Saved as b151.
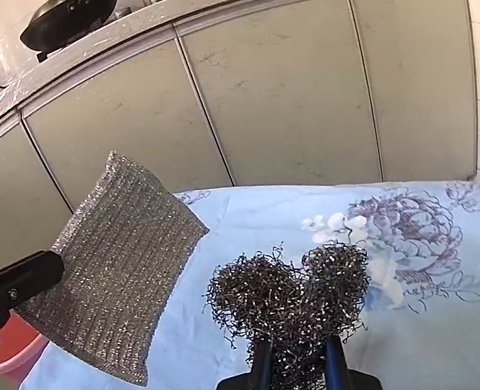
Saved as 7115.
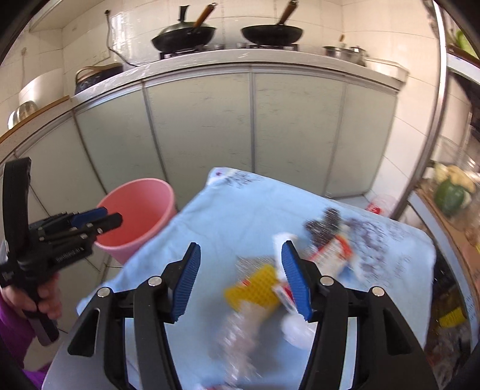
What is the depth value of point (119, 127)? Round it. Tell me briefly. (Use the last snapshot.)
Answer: I'd estimate 60 cm.
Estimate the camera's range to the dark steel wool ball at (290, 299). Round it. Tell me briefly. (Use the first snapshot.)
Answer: I'd estimate 12 cm.
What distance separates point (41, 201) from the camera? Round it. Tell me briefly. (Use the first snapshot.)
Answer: Roughly 77 cm.
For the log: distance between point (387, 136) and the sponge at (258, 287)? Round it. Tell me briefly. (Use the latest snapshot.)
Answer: Somewhere around 105 cm.
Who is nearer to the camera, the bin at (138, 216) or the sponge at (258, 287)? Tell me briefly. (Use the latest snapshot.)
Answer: The nearer one is the sponge.
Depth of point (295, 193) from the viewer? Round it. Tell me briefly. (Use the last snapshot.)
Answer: 37 cm.
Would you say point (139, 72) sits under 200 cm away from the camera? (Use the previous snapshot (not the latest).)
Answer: yes
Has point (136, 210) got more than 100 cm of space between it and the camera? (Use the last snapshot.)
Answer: no
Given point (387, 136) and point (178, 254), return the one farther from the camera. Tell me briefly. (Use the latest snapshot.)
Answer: Point (387, 136), by depth.
